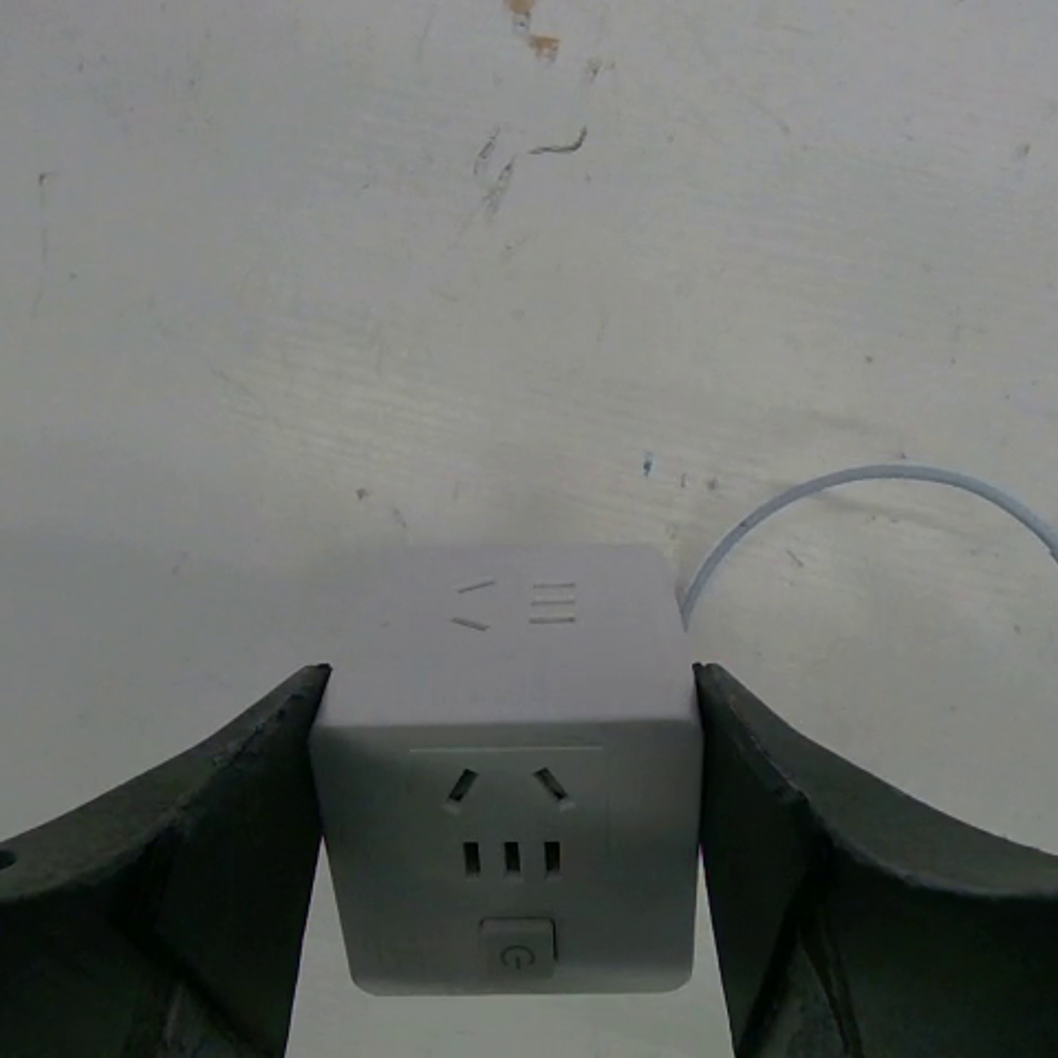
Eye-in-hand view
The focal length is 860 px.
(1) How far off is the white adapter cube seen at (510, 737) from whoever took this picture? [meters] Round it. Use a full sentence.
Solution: The estimated depth of the white adapter cube seen at (510, 737) from the camera is 0.12 m.
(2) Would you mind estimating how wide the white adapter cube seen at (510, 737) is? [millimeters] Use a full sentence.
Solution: The white adapter cube seen at (510, 737) is approximately 56 mm in width.
